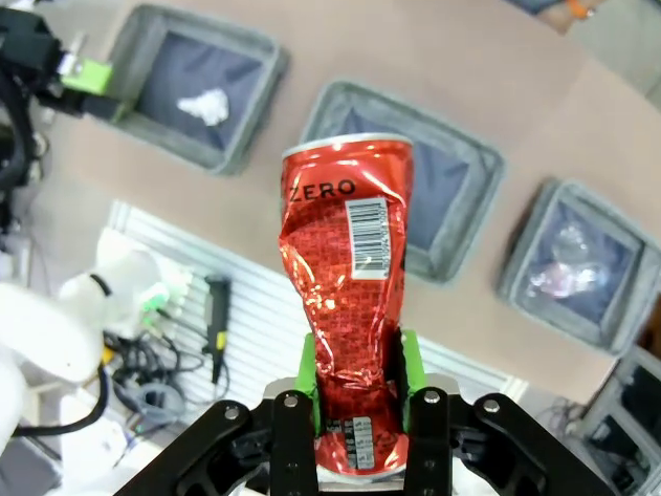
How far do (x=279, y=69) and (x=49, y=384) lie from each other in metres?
2.208

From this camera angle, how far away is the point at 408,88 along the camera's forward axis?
0.565 metres

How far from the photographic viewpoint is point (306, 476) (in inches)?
3.11

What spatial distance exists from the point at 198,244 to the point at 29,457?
2740 millimetres

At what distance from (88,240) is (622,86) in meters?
2.052

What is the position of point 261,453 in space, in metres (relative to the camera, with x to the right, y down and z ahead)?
(-0.020, 0.060, 0.101)

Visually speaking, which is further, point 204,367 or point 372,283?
point 204,367

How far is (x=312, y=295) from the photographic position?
0.386ft

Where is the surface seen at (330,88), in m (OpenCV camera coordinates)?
(0.000, -0.221, 0.505)

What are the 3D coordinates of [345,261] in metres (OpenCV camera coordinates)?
(0.004, 0.004, 0.115)

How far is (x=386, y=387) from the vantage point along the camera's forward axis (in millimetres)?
116

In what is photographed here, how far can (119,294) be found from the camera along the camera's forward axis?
0.662 metres

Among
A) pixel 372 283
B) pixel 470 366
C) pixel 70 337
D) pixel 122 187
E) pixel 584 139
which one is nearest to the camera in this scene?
pixel 372 283

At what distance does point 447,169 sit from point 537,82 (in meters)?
0.229

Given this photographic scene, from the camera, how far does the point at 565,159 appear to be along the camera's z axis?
1.838ft

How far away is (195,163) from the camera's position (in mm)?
550

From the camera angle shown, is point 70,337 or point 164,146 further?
point 164,146

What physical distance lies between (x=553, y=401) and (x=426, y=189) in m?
1.579

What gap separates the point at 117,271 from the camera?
0.692 m

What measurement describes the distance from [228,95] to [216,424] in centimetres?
58.6

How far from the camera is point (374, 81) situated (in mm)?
567

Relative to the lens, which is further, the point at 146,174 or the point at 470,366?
the point at 470,366

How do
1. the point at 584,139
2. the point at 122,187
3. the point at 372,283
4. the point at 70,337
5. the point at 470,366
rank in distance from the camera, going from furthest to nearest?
1. the point at 470,366
2. the point at 122,187
3. the point at 584,139
4. the point at 70,337
5. the point at 372,283
